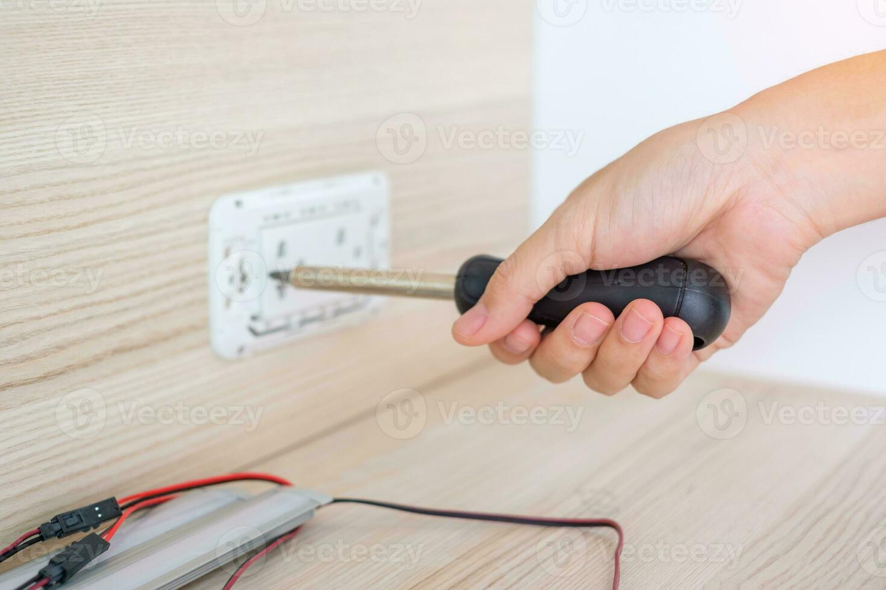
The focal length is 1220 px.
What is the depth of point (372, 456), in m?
0.642
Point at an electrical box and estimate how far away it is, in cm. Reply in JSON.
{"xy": [287, 247], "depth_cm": 62.6}
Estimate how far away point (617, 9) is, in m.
0.749
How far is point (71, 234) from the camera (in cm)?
53.4
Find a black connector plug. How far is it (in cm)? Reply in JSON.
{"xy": [81, 519], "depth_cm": 52.3}
